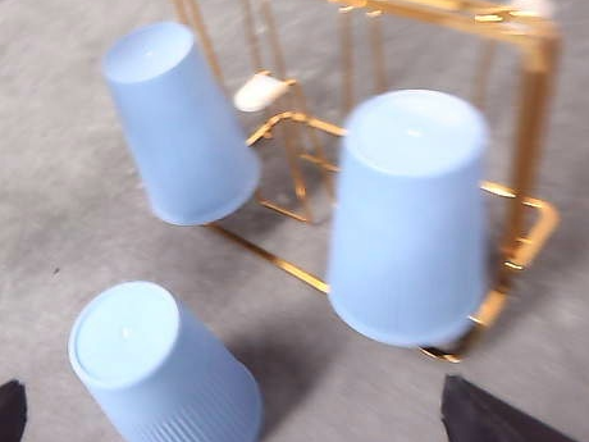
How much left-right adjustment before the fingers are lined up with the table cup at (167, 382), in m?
0.03 left
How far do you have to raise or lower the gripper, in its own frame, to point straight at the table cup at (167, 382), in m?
0.07 down
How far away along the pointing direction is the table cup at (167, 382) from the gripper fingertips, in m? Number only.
0.12
